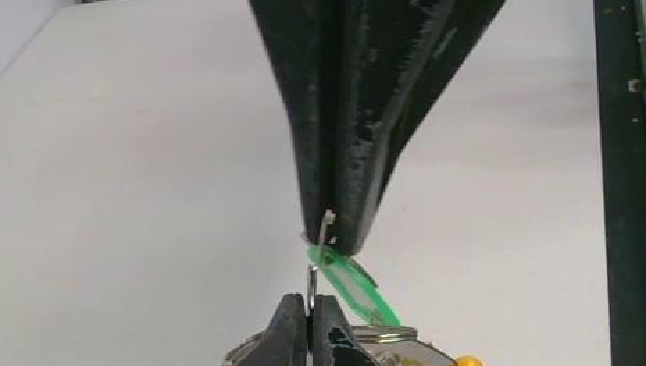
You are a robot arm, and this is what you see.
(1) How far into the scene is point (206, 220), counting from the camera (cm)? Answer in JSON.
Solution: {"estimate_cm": 49.8}
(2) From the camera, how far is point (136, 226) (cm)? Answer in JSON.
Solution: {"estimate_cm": 51.6}
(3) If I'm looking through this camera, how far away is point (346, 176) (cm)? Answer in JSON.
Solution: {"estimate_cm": 13.1}
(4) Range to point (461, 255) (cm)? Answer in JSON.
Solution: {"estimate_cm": 41.1}
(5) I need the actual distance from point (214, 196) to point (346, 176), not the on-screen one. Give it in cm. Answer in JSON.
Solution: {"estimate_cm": 39.7}
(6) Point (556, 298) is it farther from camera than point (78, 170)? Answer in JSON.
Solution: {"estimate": false}
